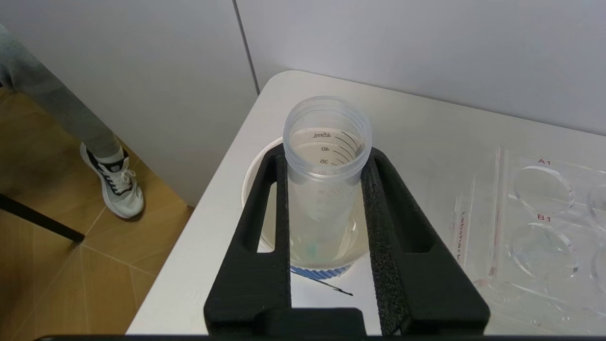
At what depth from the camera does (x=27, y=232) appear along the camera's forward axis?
1096 mm

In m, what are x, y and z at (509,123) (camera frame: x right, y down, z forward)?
(0.191, -0.044, 0.294)

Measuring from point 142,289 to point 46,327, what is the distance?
301mm

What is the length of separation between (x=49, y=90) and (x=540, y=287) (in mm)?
952

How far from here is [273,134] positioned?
317 millimetres

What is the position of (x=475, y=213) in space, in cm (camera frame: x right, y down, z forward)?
(10.6, 2.6, 19.5)

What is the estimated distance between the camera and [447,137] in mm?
293

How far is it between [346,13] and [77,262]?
1182 mm

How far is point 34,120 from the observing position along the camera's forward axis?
1.35 meters

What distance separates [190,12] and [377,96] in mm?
214

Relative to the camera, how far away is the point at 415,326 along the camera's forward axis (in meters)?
0.07

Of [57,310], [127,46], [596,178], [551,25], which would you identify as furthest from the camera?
[57,310]

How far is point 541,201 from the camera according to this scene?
0.592 feet

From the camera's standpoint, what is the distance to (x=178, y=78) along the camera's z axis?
17.61 inches

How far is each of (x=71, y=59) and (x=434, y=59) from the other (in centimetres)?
56.7

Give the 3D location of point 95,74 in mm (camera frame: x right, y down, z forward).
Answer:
(-359, -166, 532)

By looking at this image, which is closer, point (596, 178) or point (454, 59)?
point (596, 178)

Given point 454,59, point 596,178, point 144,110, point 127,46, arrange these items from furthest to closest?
point 144,110, point 127,46, point 454,59, point 596,178

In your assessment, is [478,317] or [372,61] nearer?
[478,317]

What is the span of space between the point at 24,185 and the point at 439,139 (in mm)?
1517

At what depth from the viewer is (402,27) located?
257 millimetres

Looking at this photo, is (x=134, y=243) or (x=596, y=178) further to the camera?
(x=134, y=243)

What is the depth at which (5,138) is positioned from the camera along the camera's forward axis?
132.0cm
